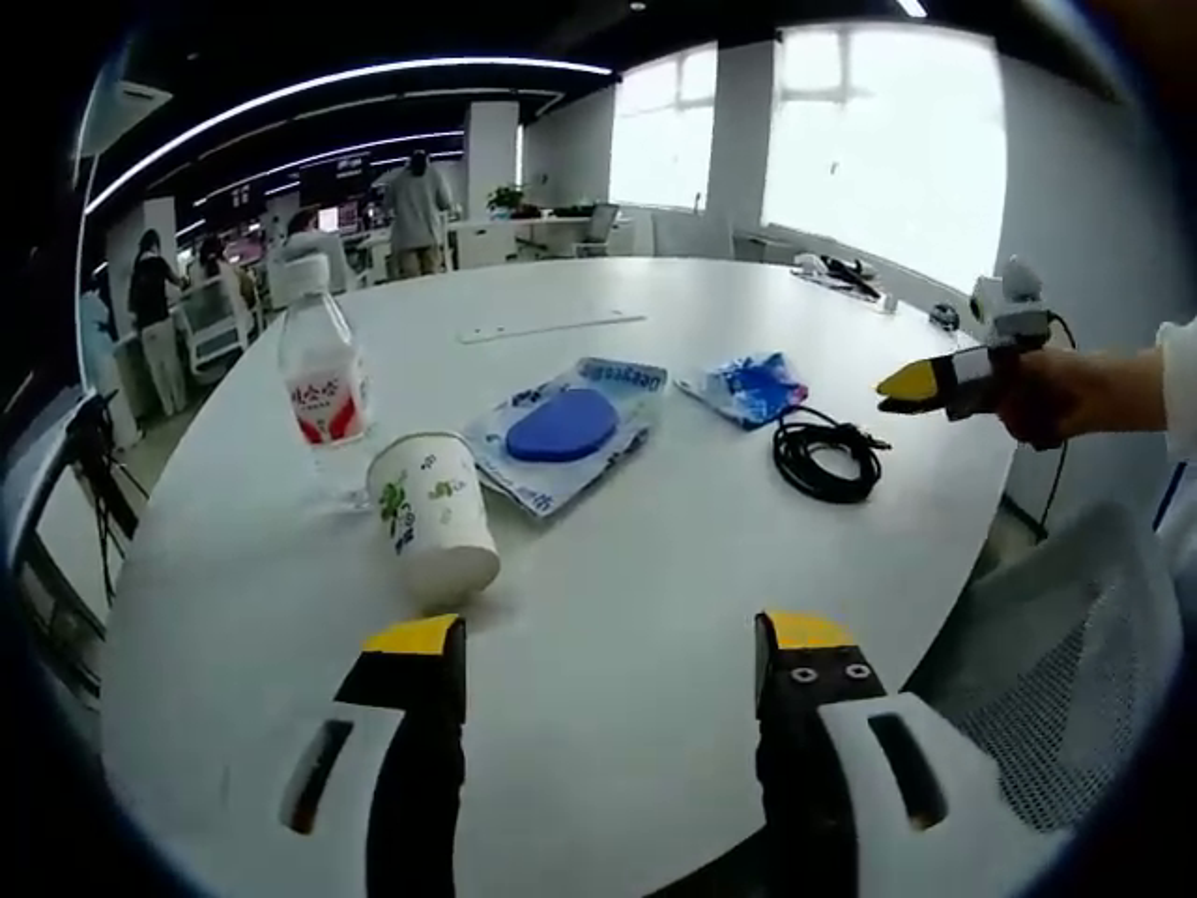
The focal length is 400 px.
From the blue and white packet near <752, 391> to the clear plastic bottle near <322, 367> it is 0.393 m.
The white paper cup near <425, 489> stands 0.064 m high.
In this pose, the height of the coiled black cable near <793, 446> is 0.017 m.
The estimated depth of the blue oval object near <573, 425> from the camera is 0.329 m.
